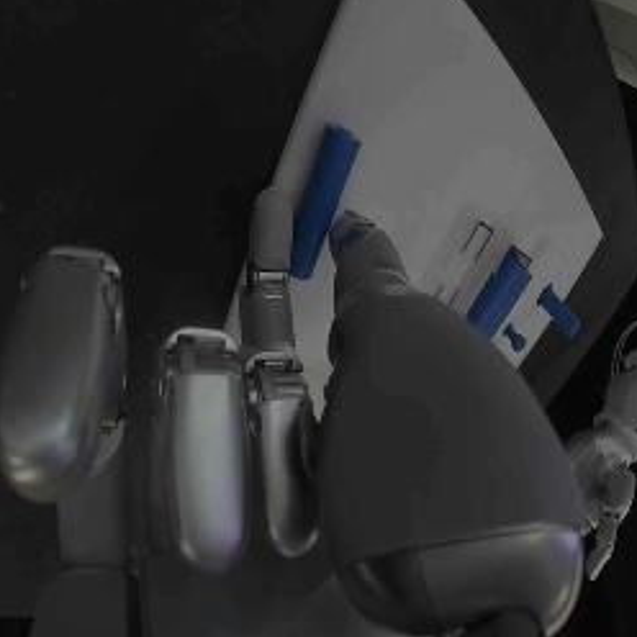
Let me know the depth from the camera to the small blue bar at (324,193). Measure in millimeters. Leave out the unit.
123
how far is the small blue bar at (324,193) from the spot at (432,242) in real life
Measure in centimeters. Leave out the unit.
8.8
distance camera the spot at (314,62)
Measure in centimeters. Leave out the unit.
11.1
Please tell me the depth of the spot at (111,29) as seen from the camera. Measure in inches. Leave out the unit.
3.1
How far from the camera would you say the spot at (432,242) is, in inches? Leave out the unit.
7.3
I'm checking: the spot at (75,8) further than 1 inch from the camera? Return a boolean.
true
